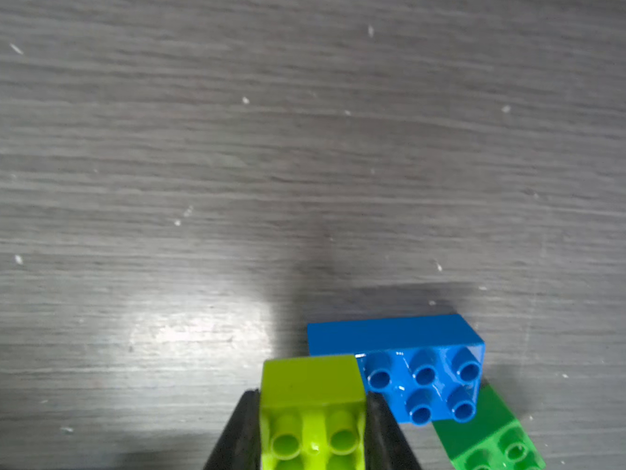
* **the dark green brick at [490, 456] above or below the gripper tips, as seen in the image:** Below
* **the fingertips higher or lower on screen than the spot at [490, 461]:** Higher
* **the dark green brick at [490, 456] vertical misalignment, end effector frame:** Down: 46 mm
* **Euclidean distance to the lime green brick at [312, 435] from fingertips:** 9 mm
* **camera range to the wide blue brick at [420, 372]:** 112 mm
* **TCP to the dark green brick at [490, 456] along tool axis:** 13 mm
